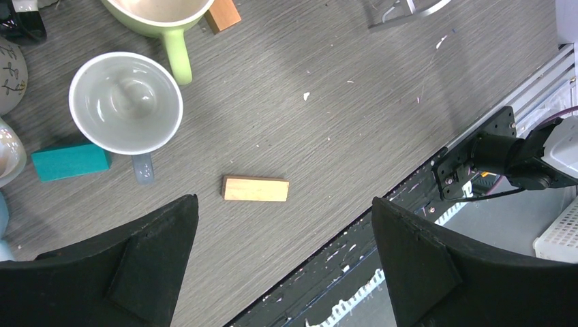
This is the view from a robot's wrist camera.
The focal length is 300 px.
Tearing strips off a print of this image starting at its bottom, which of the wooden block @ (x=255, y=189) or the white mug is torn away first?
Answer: The wooden block
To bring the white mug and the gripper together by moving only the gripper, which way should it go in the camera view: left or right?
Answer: Left
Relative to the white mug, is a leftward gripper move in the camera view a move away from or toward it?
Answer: Toward
